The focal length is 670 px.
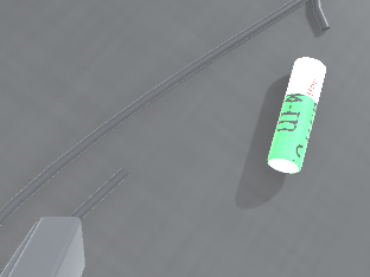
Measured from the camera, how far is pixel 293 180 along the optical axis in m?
0.278

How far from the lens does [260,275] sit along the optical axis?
262 mm

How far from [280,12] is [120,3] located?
73 millimetres

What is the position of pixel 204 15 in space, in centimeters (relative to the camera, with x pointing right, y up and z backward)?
(0.9, 5.6, -29.9)

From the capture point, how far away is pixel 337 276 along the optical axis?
26.7 cm

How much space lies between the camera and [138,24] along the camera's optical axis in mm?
291

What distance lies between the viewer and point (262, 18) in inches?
11.99

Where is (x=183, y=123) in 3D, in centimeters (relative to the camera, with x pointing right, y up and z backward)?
(-0.1, 0.6, -27.9)

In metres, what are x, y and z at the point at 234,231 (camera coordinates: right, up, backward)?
(0.020, -0.037, -0.266)

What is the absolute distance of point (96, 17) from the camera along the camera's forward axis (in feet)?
0.948

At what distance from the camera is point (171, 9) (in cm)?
29.7

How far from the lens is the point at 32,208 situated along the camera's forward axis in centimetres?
25.5

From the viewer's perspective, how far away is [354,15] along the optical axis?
0.315m
